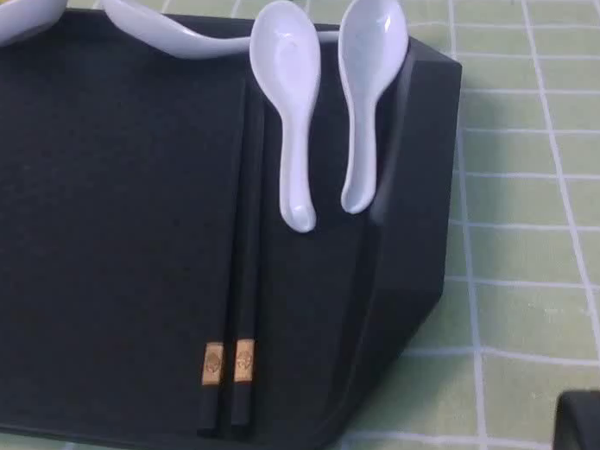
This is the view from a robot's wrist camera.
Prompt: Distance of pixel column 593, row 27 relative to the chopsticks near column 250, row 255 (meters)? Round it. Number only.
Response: 0.31

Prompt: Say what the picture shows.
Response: White spoons and a pair of black chopsticks with gold-coloured bands rest on a black tray over a green checked cloth.

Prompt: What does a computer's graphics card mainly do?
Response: It processes and produces the images shown on the screen.

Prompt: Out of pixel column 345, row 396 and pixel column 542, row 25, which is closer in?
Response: pixel column 345, row 396

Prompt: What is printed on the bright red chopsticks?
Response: The chopsticks are black, not red.

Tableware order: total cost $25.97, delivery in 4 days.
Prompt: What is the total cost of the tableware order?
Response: The total cost is $25.97.

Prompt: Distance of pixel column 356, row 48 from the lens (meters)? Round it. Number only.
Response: 0.42

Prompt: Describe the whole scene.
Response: A black tray with angled sides sits on a pale green cloth with white grid lines. A pair of dark chopsticks with gold-coloured bands lies on it, with two white spoons side by side to their right. More white pieces, including another spoon, rest along the tray's far edge, and a dark object pokes in at the lower right corner.

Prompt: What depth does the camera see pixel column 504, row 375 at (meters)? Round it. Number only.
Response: 0.31

